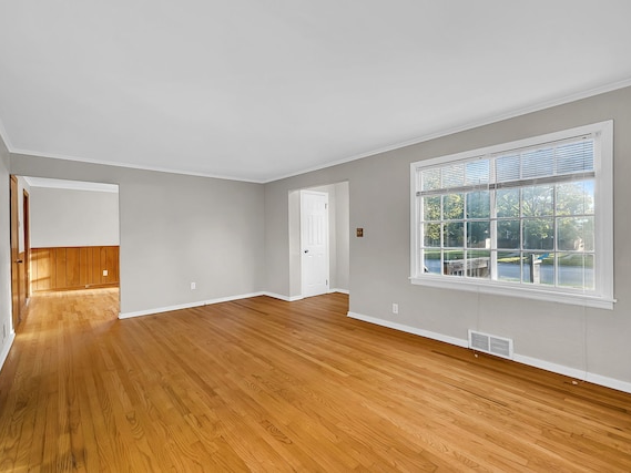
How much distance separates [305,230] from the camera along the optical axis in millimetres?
6219

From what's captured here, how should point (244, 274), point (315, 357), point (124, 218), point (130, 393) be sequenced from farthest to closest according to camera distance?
1. point (244, 274)
2. point (124, 218)
3. point (315, 357)
4. point (130, 393)

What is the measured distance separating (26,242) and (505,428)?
8.29 m

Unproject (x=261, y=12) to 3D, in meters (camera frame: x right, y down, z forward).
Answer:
(-0.29, -1.18, 1.65)

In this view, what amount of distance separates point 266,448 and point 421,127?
332 cm

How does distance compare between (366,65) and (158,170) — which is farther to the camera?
(158,170)

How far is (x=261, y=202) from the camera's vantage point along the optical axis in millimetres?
6603

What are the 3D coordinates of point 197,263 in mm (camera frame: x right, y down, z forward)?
(-2138, 482, 5699)

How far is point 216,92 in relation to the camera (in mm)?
2540

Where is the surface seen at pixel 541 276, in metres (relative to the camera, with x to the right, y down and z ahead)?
(2.19, 0.39, 3.03)

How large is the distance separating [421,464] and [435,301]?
7.31 feet

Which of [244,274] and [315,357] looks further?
[244,274]

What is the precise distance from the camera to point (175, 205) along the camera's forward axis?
5410 mm

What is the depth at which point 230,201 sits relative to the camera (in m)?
6.10

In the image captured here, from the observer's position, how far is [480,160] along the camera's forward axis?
341cm

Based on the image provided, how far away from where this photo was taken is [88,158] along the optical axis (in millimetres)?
4575

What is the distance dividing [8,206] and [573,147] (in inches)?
242

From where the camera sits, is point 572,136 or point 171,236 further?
point 171,236

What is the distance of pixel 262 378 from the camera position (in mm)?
2866

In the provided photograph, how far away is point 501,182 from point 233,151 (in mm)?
3292

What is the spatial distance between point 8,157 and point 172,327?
2.94 m

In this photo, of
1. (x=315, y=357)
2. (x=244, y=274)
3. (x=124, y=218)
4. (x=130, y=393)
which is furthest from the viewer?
(x=244, y=274)

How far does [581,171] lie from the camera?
2.76 metres
